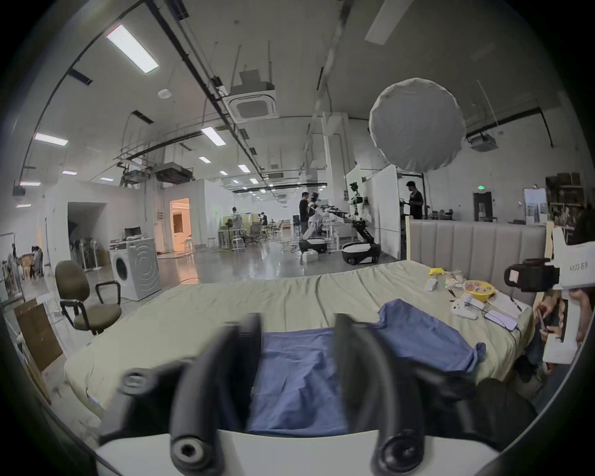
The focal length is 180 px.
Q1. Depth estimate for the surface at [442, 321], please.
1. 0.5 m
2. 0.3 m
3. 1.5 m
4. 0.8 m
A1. 1

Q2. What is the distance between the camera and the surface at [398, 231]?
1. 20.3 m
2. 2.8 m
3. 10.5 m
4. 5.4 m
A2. 2

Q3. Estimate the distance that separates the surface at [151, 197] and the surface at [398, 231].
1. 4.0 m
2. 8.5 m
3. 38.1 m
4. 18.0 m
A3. 2

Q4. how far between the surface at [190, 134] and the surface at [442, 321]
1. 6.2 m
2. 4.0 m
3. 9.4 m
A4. 1

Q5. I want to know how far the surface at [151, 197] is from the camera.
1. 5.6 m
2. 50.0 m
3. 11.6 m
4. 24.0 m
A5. 1

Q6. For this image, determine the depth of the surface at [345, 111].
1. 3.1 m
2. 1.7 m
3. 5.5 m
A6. 3

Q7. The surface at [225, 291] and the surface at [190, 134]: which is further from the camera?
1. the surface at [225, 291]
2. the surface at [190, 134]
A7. 2

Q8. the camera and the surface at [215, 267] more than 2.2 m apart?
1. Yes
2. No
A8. 1

